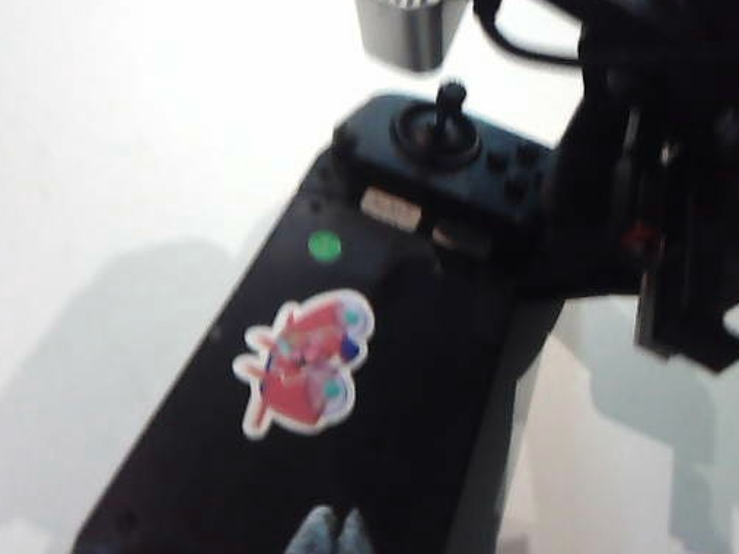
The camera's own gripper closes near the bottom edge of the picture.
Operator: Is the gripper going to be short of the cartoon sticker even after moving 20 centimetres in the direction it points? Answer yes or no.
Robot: No
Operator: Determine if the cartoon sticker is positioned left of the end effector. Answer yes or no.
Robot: Yes
